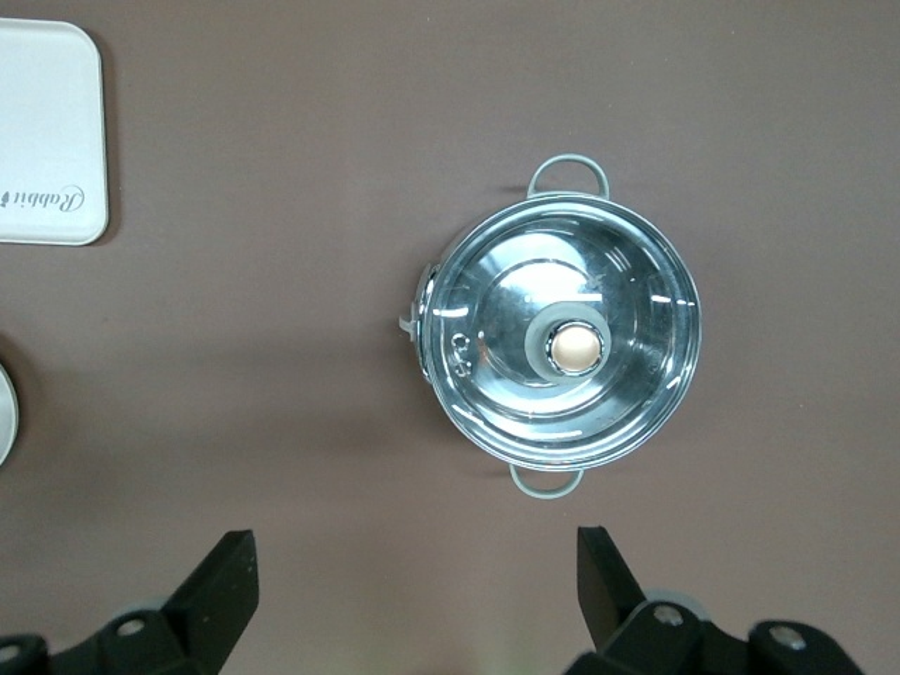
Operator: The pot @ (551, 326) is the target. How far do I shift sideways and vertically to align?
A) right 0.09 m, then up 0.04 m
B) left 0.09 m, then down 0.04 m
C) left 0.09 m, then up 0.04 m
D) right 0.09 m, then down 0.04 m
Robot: A
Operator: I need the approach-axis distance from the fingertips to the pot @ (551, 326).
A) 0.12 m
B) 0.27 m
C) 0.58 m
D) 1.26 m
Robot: B
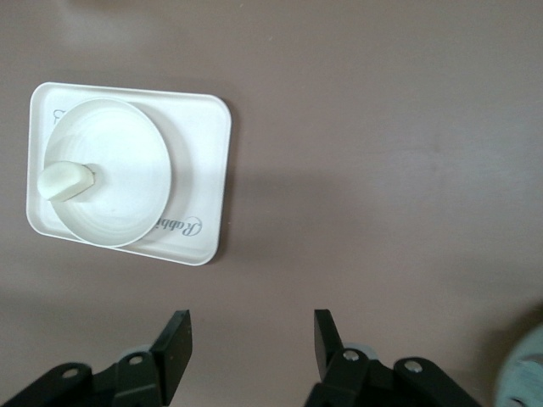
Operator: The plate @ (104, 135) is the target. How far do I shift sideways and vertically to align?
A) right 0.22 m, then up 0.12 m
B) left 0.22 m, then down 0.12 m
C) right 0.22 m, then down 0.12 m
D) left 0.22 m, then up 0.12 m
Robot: D
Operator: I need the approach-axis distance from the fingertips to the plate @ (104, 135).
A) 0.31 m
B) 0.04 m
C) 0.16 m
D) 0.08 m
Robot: A
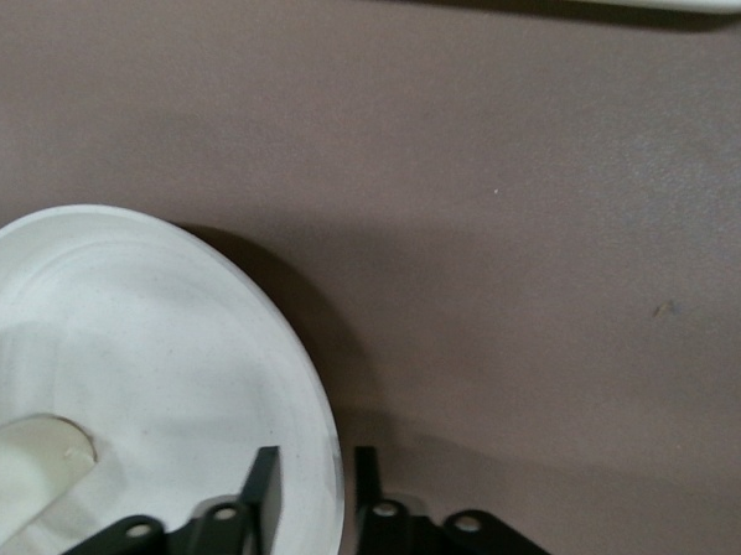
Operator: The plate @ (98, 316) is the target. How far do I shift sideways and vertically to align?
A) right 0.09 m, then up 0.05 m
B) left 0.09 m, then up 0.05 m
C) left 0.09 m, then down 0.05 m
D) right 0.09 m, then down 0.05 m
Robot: B
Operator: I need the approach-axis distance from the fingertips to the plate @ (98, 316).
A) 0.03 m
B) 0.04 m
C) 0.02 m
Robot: B
